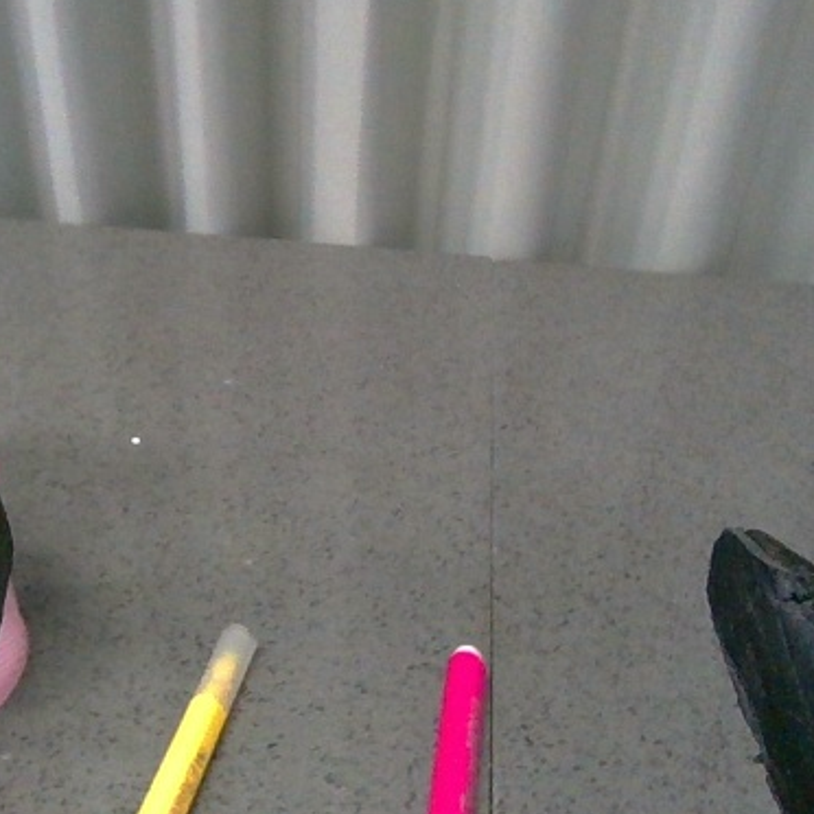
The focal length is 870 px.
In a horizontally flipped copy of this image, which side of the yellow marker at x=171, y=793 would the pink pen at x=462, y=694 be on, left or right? Left
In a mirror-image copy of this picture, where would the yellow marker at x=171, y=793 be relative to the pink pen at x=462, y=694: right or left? Right
